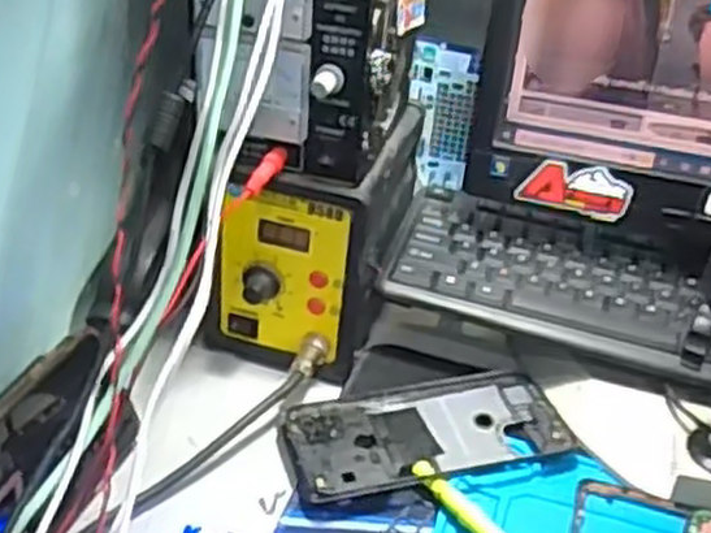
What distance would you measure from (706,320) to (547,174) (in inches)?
6.03

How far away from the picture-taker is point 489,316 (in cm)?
61.6

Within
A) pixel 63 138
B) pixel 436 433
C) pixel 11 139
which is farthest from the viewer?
pixel 436 433

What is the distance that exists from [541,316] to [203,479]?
229 mm

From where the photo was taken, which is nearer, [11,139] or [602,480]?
[11,139]

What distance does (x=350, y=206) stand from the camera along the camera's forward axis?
560mm

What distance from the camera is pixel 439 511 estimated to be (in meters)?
0.537

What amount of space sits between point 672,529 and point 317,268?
249 mm

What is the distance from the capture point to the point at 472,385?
0.621m

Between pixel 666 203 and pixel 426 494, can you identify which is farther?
pixel 666 203

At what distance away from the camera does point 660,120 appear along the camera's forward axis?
1.953ft

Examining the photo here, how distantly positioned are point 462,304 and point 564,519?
0.149m

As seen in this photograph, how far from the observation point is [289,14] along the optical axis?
1.655 feet

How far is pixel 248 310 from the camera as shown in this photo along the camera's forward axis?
2.023 ft

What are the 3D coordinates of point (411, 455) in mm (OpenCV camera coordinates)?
(32, 108, 558)

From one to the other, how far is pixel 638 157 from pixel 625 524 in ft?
0.740

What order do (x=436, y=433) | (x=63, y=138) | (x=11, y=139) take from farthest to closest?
1. (x=436, y=433)
2. (x=63, y=138)
3. (x=11, y=139)

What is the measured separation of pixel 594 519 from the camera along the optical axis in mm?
540

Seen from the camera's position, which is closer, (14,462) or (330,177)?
(14,462)

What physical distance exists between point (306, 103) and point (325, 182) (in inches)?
1.89

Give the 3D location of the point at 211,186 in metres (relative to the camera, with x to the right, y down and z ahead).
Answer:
(-0.067, -0.037, 0.453)

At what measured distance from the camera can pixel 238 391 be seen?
2.015ft

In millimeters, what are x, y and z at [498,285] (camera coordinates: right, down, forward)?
(91, 12, 622)
